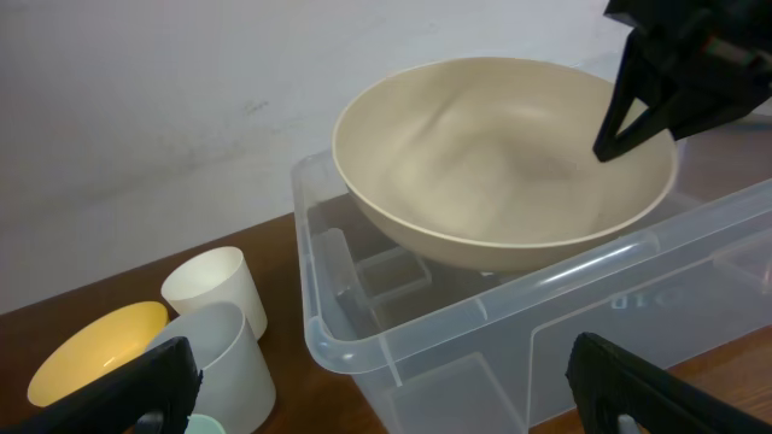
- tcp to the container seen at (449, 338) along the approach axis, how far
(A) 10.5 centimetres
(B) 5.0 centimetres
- B
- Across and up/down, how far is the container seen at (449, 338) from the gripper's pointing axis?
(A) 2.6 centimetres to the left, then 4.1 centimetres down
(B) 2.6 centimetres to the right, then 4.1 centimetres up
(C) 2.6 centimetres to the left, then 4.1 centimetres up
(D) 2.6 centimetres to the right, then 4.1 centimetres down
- D
